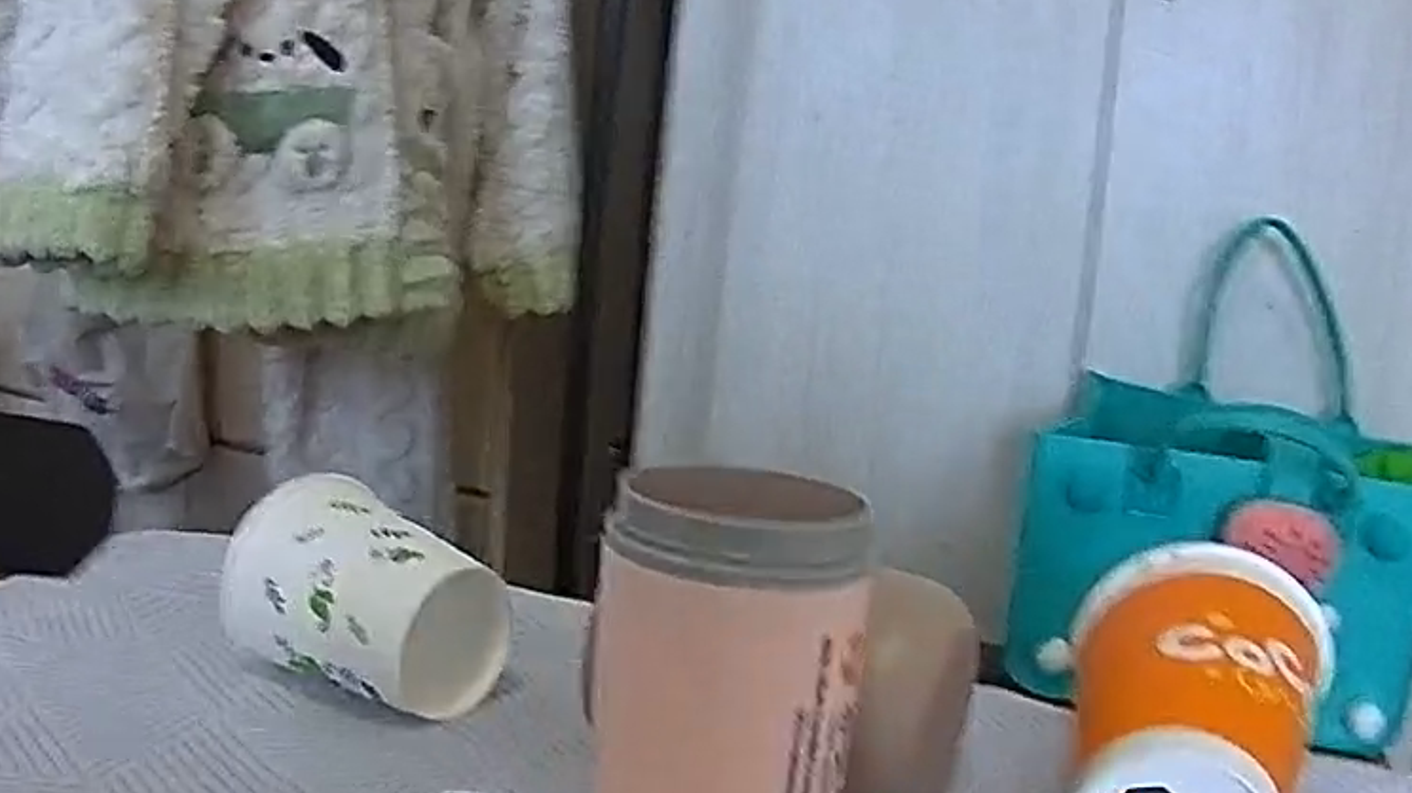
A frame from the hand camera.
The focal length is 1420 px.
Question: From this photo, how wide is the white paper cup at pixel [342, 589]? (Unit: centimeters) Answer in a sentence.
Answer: The estimated width of the white paper cup at pixel [342, 589] is 5.7 centimeters.

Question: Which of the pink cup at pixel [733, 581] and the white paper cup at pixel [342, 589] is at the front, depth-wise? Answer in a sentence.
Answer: The pink cup at pixel [733, 581] and the white paper cup at pixel [342, 589] differ in depth, and the closer of them is the pink cup.

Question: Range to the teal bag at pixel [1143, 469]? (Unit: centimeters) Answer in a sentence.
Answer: The z-distance from the camera to the teal bag at pixel [1143, 469] is 90.2 centimeters.

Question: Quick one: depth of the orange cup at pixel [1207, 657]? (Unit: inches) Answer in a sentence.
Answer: The orange cup at pixel [1207, 657] appears at a camera distance of 15.6 inches.

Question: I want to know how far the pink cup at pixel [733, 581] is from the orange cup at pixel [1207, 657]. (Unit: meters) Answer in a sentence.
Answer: The direct distance between the pink cup at pixel [733, 581] and the orange cup at pixel [1207, 657] works out to 0.168 meters.

